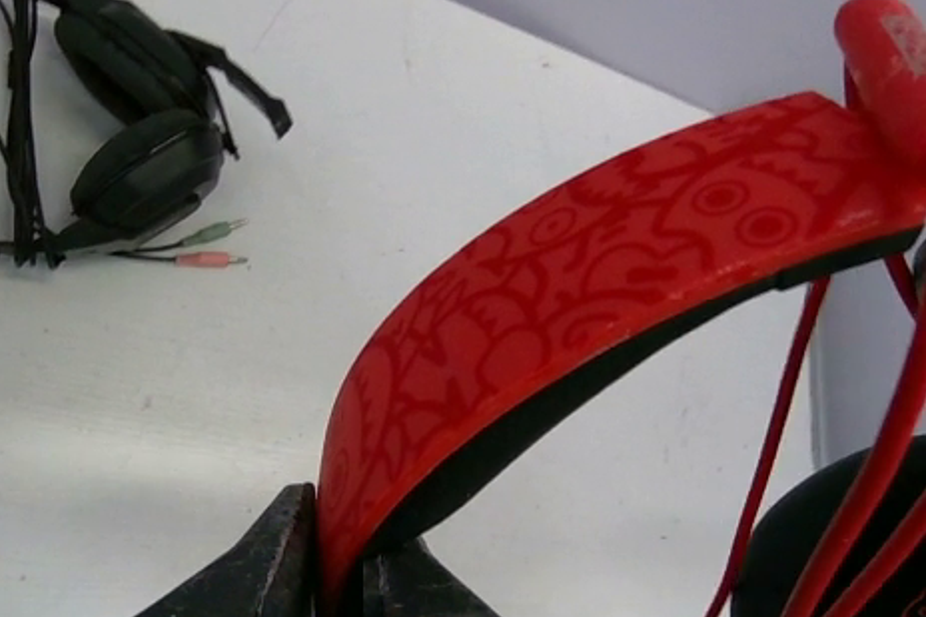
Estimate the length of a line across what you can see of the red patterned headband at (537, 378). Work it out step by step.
True size ≈ 8.9 cm
Endpoints: (322, 572), (876, 74)
Size in pixels = √((876 - 322)² + (572 - 74)²) = 745 px
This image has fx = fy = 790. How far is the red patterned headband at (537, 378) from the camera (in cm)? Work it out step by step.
Depth = focal length × true size / size in pixels = 790 × 8.9 / 745 = 9.4 cm
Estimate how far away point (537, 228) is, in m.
0.098
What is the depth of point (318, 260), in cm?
52.9
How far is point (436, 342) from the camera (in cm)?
10.0
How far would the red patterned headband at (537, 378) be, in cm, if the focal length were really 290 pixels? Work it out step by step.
Depth = focal length × true size / size in pixels = 290 × 8.9 / 745 = 3.5 cm
